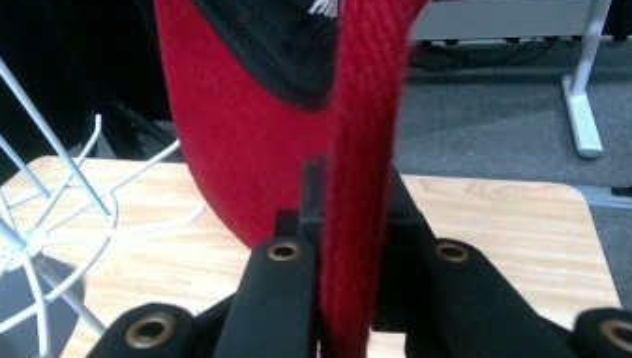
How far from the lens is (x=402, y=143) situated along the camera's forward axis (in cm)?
154.2

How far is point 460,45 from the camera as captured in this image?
2028 mm

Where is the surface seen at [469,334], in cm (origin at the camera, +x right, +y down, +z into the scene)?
(2.0, 2.1, 5.5)

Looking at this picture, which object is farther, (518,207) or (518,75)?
(518,75)

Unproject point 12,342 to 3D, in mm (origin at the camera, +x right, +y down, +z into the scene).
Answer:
(-280, 150, 367)

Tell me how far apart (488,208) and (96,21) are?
1.469 m

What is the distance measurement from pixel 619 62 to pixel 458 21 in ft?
2.444

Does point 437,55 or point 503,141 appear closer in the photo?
point 503,141

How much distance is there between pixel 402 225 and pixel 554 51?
2.143 metres

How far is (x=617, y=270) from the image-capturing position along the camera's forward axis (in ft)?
3.361

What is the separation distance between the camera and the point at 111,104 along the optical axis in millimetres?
1481

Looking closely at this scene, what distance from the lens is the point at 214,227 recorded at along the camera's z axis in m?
0.485

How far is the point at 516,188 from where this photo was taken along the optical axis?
46.1cm

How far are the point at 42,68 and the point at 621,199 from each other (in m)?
1.814

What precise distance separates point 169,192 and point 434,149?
3.711 ft

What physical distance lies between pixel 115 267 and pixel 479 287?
1.565 ft

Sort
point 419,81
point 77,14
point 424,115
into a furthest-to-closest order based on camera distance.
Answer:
1. point 419,81
2. point 424,115
3. point 77,14

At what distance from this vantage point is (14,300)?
400 mm

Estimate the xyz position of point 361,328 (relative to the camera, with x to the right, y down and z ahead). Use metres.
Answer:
(0.008, 0.026, 0.070)

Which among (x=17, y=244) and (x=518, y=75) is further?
(x=518, y=75)

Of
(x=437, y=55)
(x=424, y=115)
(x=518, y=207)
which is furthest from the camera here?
(x=437, y=55)

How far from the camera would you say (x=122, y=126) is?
1.560m

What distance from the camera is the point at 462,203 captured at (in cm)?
45.6
